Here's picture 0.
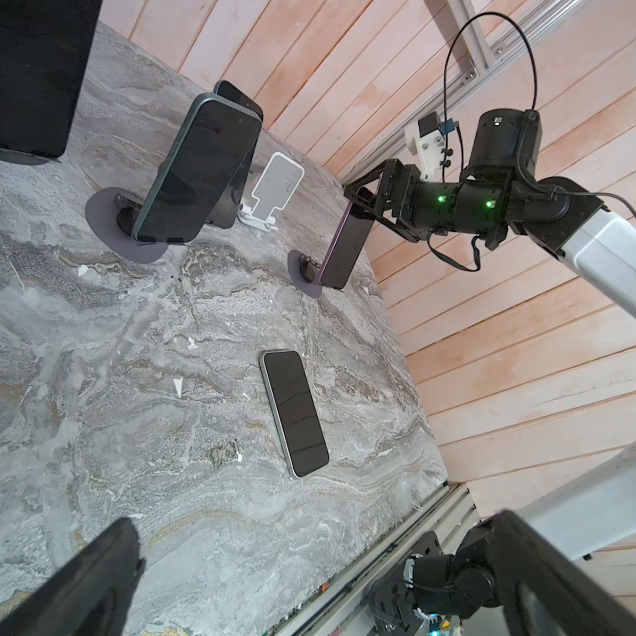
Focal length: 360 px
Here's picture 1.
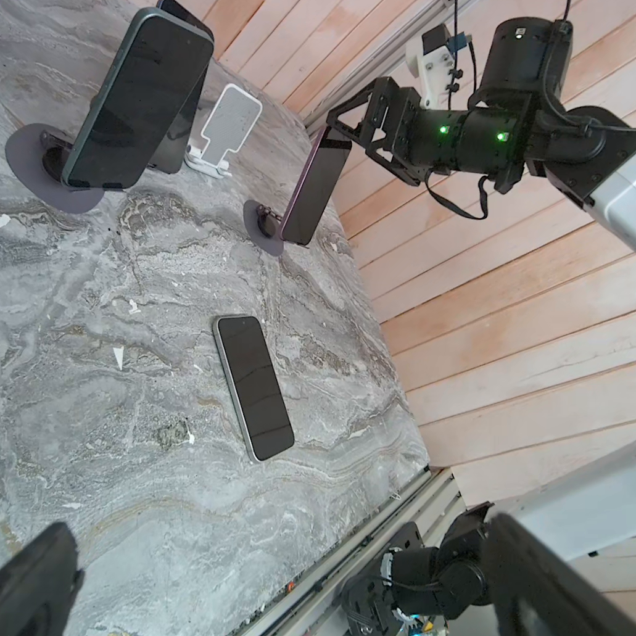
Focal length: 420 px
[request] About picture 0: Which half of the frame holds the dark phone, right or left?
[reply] left
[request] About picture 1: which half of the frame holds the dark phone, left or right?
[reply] left
